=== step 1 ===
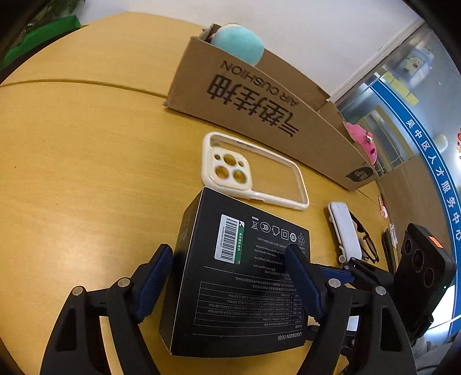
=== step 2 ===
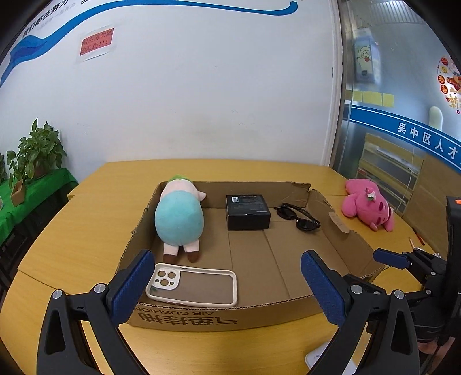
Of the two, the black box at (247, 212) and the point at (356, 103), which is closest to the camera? the black box at (247, 212)
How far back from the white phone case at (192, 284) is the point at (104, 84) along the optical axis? about 333 mm
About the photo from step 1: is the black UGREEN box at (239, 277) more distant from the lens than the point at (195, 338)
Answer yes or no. yes
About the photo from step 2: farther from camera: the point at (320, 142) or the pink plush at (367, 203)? the point at (320, 142)
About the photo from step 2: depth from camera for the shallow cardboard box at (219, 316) about 172 mm
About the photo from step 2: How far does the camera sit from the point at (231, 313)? about 170 mm
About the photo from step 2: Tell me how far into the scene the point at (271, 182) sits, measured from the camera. about 479 mm
